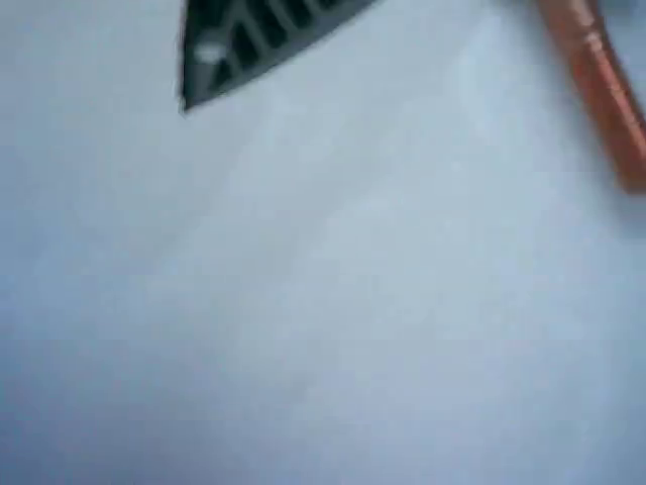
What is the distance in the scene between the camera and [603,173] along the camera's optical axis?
6.37 inches

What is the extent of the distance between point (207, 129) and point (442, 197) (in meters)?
0.09

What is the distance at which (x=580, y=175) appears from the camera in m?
0.16

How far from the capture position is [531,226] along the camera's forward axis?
168mm

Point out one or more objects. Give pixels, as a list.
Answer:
- bolt [595, 91]

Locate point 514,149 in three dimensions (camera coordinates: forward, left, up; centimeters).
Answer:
(16.0, -6.3, 3.3)

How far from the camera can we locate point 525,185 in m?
0.16

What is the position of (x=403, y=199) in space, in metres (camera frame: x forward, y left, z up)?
(0.165, -0.025, 0.016)

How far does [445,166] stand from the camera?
16.2 cm

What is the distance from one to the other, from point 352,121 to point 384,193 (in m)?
0.03

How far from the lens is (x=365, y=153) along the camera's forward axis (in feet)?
0.53

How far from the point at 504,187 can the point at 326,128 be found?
2.63 inches

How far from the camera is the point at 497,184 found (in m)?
0.16

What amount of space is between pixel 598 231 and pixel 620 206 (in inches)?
0.45

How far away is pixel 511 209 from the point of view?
0.17 m
